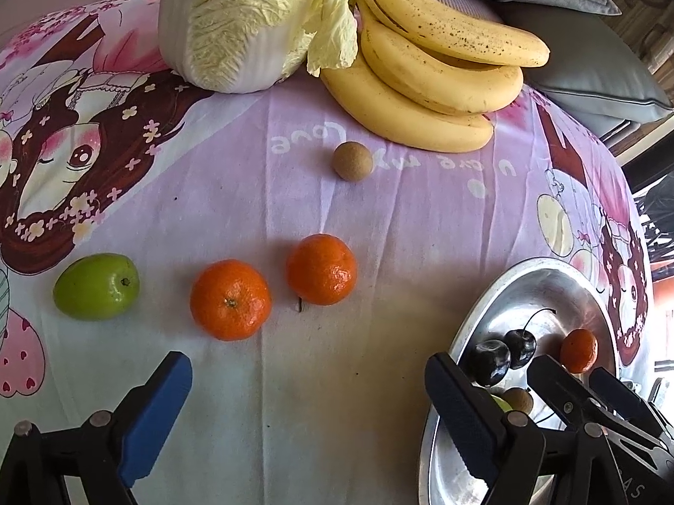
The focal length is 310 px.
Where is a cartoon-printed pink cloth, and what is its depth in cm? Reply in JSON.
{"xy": [76, 148], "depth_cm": 16.8}
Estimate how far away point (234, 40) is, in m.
0.13
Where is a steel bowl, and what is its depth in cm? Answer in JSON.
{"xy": [450, 496], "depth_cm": 14.6}
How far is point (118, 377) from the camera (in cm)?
14.1
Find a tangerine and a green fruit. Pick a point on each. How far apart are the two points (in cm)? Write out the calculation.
Tangerine: pixel (228, 303), depth ~ 13.4 cm
Green fruit: pixel (98, 287), depth ~ 12.9 cm
Gap in the image plane ~ 7.1 cm
Depth gap = 13.4 - 12.9 = 0.5 cm
Total distance = sqrt(gap in the image plane**2 + depth gap**2) = sqrt(7.1**2 + 0.5**2) = 7.1 cm
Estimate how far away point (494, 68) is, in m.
0.17
